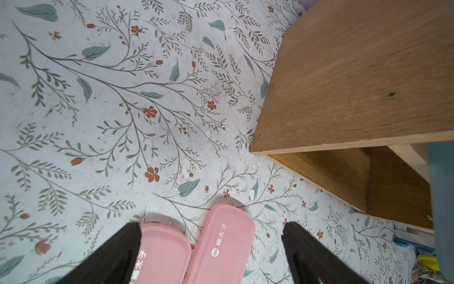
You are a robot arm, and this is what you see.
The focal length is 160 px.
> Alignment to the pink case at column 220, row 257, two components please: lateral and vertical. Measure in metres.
0.005 meters to the right and 0.126 meters down
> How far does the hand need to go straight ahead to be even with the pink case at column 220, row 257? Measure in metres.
0.054 meters
